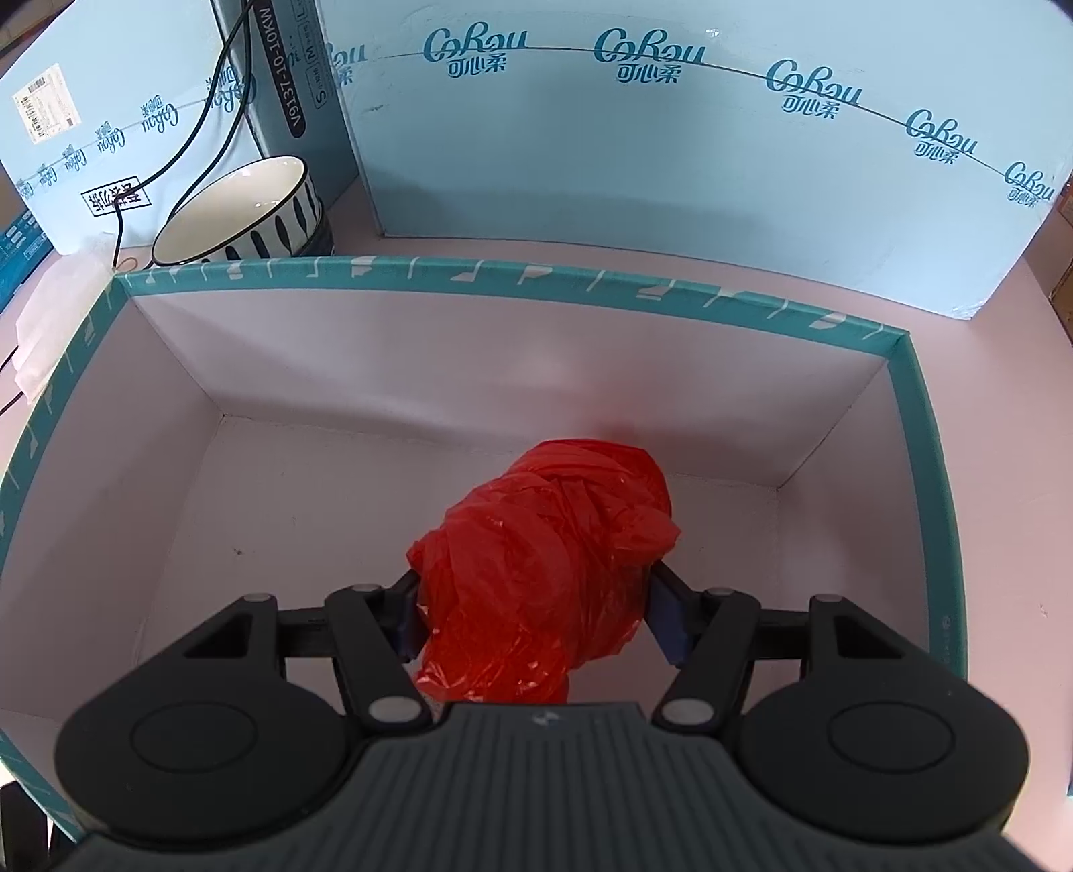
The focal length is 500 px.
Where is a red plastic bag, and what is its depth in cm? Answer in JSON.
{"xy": [534, 570], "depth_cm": 10.8}
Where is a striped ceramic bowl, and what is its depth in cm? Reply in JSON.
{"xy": [214, 222], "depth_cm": 25.9}
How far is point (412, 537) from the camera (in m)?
0.22
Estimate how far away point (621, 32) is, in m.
0.17
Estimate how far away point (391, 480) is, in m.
0.23
